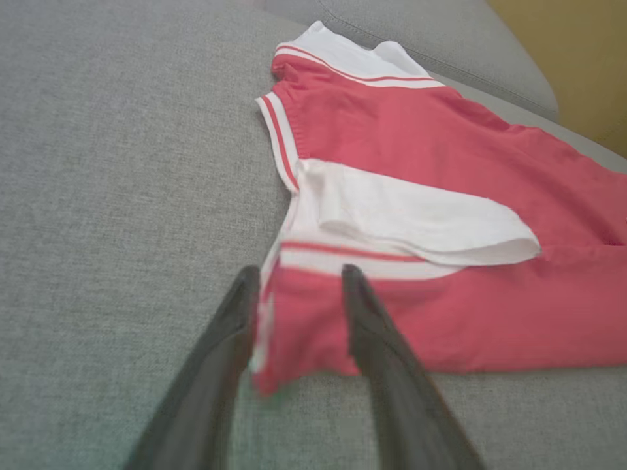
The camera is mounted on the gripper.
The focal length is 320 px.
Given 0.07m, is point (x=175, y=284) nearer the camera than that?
No
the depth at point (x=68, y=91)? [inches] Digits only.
6.2
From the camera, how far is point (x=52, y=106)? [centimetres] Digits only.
14.9
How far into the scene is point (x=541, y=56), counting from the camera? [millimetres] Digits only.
771
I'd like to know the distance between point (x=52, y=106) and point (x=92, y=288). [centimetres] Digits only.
10.1
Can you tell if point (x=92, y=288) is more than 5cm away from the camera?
Yes
